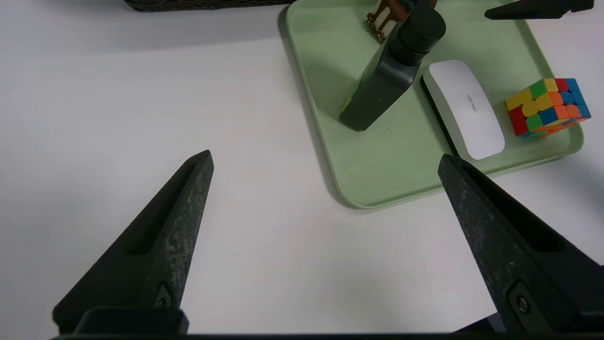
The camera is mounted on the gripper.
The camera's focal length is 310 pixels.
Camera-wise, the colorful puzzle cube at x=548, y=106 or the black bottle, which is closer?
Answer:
The black bottle, by the look of it.
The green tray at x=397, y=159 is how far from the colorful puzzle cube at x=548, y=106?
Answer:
Approximately 198mm.
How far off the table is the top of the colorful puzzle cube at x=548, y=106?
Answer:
It reaches 58mm.
